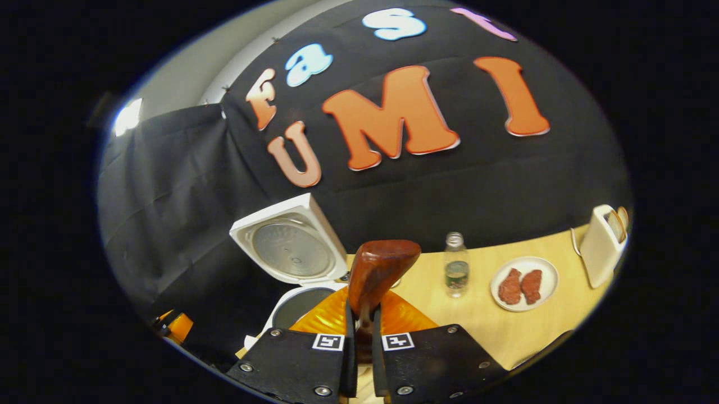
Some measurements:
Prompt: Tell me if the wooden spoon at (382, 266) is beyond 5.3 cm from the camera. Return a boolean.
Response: true

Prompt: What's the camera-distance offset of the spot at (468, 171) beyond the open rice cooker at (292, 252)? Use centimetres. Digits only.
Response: 8

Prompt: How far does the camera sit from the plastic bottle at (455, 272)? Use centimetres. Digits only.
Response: 33

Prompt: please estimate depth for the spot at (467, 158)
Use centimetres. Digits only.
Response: 41

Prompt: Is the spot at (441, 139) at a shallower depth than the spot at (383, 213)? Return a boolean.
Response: true

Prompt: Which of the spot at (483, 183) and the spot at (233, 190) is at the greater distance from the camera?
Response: spot at (233, 190)

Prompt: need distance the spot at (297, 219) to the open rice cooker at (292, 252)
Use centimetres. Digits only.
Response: 11

